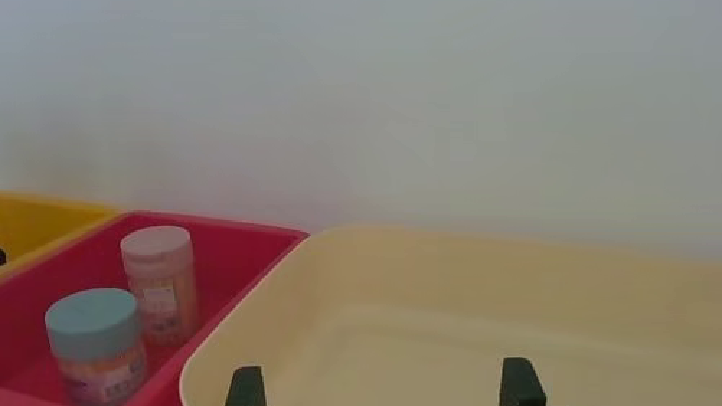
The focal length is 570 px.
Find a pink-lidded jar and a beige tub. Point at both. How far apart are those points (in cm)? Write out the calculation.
Pink-lidded jar: at (157, 254), depth ≈ 39.5 cm
Beige tub: at (381, 330), depth ≈ 45.1 cm
Offset across the image ≈ 16.9 cm
Depth offset = 45.1 - 39.5 = 5.6 cm
Total distance = √(offset across the image² + depth offset²) = √(16.9² + 5.6²) = 17.8 cm
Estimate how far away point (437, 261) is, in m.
0.45
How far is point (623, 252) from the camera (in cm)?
41.1
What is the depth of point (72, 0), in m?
0.46
